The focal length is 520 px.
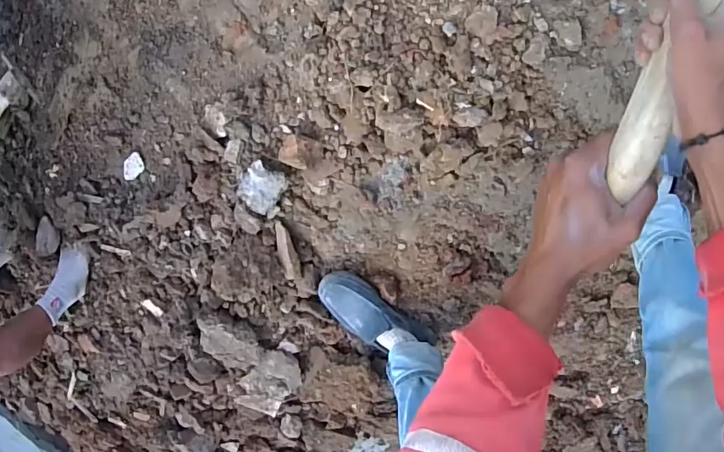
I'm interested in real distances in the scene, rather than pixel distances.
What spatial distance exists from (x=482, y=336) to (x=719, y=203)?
0.185 m

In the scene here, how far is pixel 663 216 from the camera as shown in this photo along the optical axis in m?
0.698

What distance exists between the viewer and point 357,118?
2.903ft

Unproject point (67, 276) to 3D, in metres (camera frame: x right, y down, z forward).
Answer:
(-0.766, 0.140, 1.187)

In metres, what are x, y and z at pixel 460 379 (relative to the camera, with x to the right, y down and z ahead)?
(0.067, 0.108, 0.351)

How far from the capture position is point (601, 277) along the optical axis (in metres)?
0.977

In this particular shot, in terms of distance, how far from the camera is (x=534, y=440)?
32.9 cm

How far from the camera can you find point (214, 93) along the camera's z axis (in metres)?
0.964

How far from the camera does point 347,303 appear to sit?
1.058 metres

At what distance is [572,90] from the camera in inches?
32.25

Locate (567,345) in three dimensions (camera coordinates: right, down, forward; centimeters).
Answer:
(44.3, 27.0, 105.9)

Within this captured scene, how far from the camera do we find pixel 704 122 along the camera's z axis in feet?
0.896

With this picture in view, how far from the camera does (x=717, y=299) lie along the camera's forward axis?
28.3cm

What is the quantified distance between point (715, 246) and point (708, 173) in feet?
0.162

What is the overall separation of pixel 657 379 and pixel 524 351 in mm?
338
